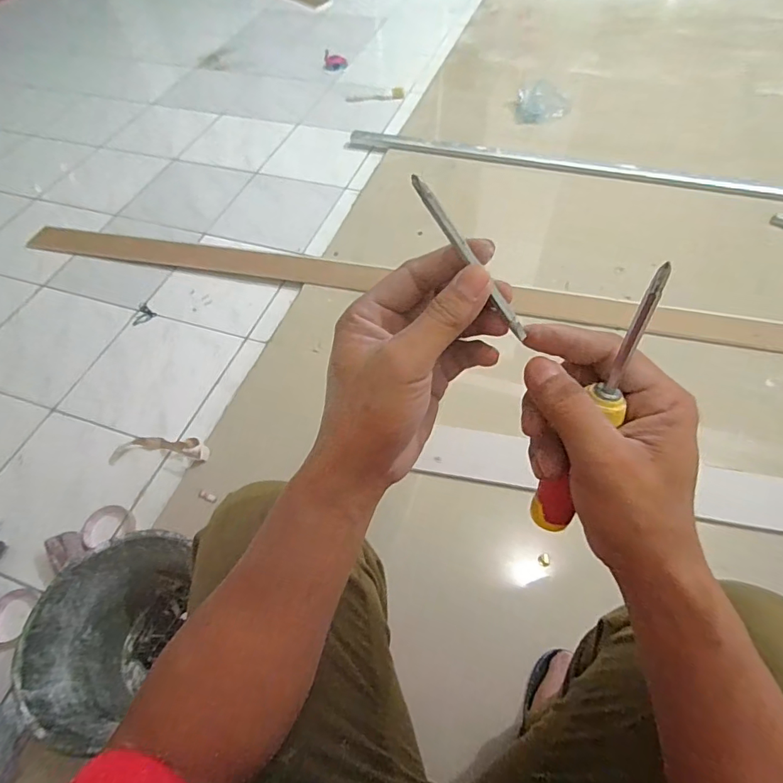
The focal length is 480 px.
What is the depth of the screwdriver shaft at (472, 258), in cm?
25.2
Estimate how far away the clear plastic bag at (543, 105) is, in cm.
155.8
